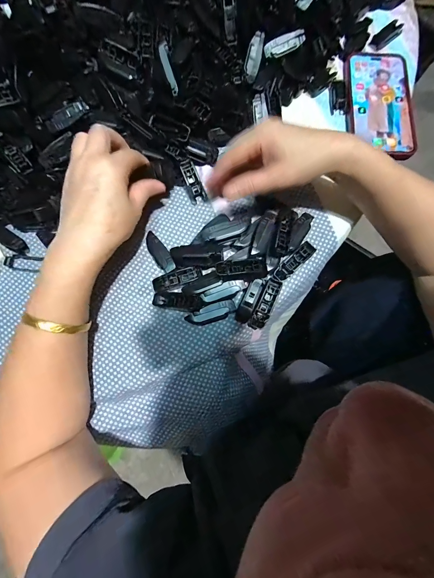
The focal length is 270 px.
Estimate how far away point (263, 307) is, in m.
0.282
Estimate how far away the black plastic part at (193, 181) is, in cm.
31.7
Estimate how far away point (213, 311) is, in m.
0.280
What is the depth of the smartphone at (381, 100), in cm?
33.3
